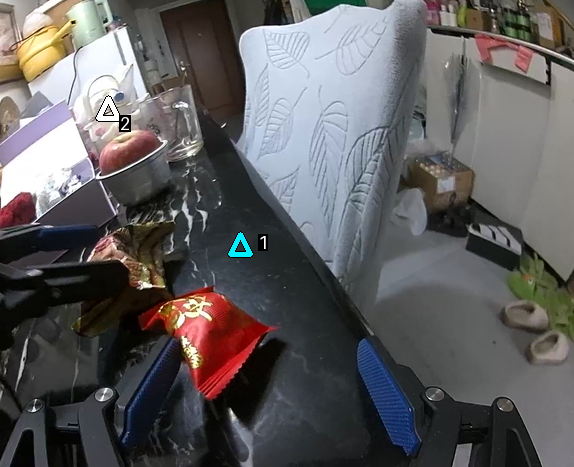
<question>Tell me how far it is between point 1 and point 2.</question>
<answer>417 mm</answer>
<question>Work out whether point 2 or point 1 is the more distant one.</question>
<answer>Point 2</answer>
